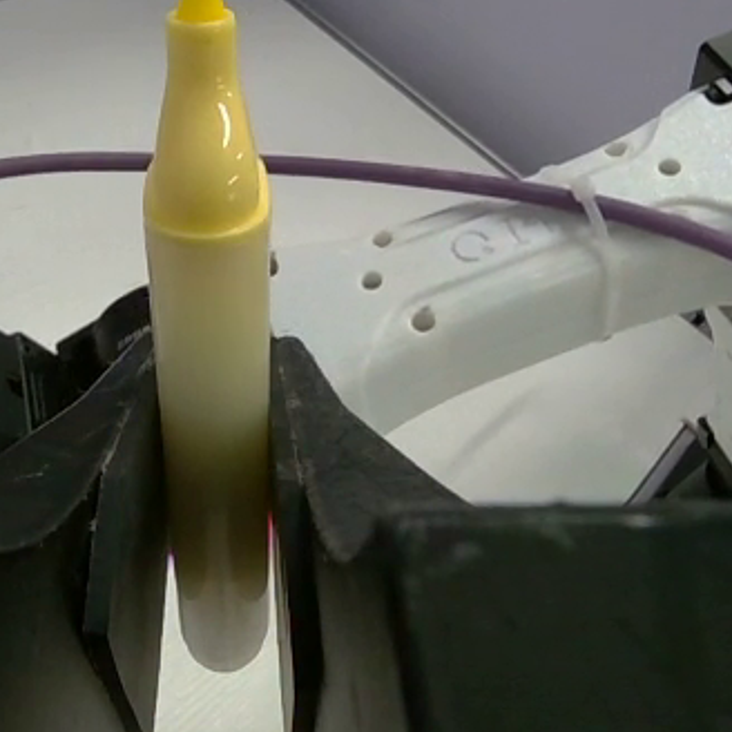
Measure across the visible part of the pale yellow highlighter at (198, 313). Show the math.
Actual size ≈ 1.4 cm
Edge pixels: (152, 313), (268, 313)
Size in pixels = 268 - 152 = 116 px
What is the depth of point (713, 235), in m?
0.270
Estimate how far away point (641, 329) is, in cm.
78.6
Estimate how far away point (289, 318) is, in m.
0.287
